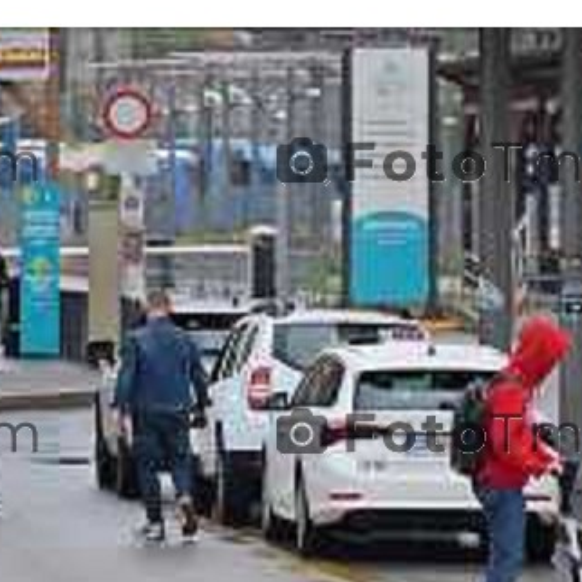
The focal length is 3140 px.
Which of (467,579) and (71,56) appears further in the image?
(71,56)

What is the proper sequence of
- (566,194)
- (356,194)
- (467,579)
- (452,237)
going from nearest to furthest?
1. (467,579)
2. (566,194)
3. (356,194)
4. (452,237)

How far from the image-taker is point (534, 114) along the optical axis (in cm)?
3890

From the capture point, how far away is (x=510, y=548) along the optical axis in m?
14.4

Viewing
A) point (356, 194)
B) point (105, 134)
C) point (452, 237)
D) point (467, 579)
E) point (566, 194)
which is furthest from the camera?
point (452, 237)

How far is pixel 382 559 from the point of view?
65.3 feet

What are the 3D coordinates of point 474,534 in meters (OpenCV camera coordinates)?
(1.16, 1.53, 19.79)

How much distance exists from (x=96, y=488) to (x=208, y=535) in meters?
3.72

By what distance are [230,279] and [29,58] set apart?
6044 millimetres

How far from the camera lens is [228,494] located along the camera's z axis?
2204 cm

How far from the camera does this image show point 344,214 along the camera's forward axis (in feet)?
97.8

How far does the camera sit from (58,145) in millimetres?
47493

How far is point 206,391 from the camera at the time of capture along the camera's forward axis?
20.8m

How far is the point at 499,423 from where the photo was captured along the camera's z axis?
567 inches

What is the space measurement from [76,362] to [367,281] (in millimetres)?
12324

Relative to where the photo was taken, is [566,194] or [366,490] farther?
[566,194]

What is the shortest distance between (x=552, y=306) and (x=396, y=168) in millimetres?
4212

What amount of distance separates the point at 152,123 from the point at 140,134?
1.40 meters

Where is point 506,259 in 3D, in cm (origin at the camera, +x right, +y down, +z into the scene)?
(166, -24, 2428)

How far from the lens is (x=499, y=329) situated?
80.4 ft

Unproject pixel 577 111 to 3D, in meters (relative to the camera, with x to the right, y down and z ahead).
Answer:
(2.06, -1.29, 22.69)

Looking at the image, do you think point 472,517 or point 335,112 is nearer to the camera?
point 472,517

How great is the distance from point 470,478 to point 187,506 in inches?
238
